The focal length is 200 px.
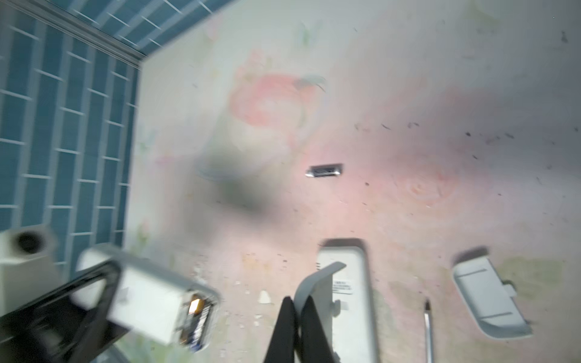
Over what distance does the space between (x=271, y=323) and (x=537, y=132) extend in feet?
1.077

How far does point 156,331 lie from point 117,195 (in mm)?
570

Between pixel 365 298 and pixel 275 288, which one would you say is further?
pixel 275 288

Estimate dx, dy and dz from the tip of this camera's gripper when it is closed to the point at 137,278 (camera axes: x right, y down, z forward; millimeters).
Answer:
(-128, 17, 73)

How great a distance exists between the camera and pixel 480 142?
178 millimetres

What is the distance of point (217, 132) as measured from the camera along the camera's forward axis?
14.39 inches

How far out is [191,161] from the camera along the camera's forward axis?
40.1 centimetres

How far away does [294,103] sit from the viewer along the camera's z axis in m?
0.282

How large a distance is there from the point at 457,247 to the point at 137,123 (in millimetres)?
708

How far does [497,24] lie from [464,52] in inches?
1.08

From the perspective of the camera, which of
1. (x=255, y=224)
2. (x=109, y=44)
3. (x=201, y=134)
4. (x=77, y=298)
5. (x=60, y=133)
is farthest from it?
(x=109, y=44)

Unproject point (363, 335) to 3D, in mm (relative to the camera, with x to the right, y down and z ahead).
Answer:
(66, 132, 199)

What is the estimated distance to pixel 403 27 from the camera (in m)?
0.217

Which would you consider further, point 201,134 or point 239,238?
point 201,134

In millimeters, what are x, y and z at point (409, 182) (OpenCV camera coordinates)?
(113, -7, 203)

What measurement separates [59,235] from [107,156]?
0.205 m

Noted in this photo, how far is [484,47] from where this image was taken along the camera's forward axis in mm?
181

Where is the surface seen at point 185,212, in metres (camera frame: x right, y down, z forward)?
(-0.214, 0.041, 0.399)

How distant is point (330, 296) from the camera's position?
102mm

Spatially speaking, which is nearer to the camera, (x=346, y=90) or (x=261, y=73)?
(x=346, y=90)

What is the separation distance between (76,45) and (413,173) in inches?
30.96

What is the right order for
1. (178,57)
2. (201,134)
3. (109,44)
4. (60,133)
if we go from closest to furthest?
(201,134), (178,57), (60,133), (109,44)

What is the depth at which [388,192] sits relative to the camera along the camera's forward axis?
0.212 m

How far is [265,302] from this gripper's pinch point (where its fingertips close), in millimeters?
216

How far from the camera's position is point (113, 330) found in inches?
7.25

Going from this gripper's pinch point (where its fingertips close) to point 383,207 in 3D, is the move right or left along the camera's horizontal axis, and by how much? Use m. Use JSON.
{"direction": "right", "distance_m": 0.093}

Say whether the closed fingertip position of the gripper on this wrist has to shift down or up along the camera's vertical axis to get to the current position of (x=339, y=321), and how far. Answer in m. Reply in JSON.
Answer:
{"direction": "down", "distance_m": 0.077}
